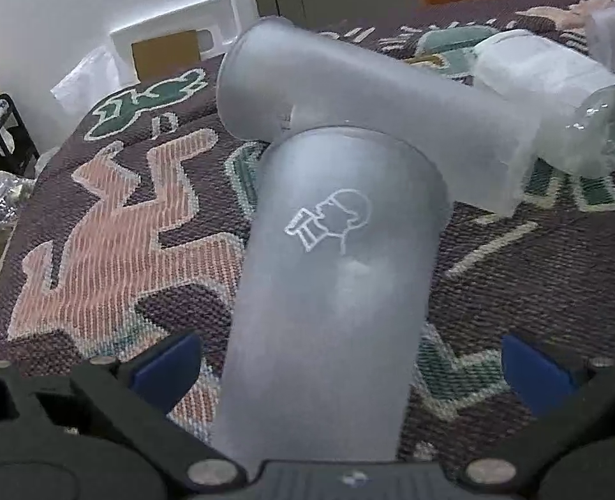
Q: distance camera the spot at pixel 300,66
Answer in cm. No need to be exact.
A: It's about 25cm away.
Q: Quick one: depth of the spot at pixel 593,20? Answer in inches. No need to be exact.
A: That's 12in.
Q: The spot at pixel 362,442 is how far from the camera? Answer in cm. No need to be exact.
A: About 13cm.
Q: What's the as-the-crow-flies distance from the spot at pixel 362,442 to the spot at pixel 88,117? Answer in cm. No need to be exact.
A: approx 44cm
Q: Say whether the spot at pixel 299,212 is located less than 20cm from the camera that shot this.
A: yes
